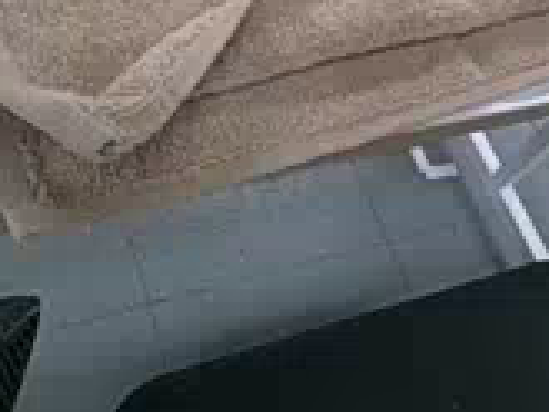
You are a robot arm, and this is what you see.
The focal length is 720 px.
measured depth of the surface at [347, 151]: 0.264 m
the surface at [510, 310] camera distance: 0.802 m
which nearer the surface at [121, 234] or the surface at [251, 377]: the surface at [251, 377]
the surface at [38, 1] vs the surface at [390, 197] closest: the surface at [38, 1]
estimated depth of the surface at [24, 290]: 1.027 m
